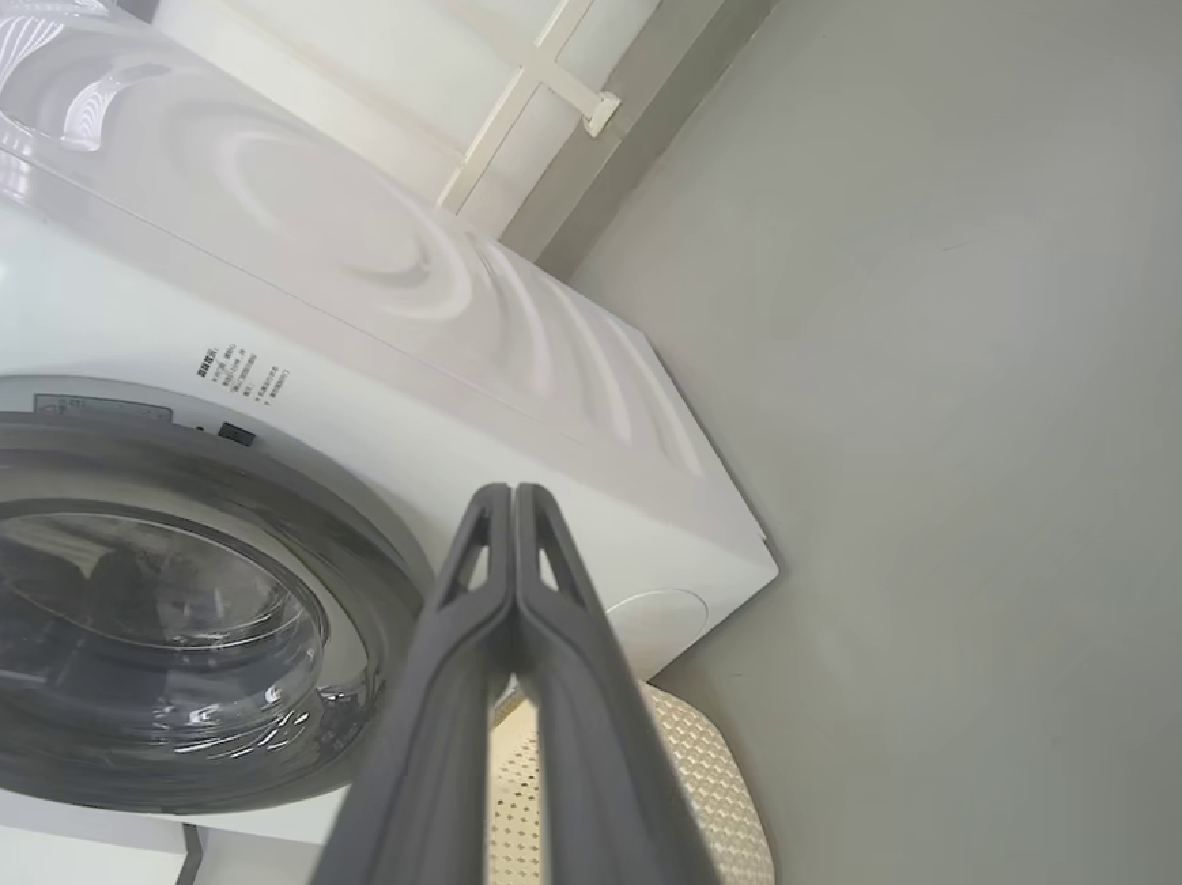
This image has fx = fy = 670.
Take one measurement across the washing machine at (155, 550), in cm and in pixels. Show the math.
True size ≈ 73.6 cm
Edges: (115, 808), (231, 79)
Size in the image = √((231 − 115)² + (808 − 79)²) = 738 px
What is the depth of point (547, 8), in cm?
131.2
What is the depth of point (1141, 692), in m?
0.364
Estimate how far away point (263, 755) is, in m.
0.666
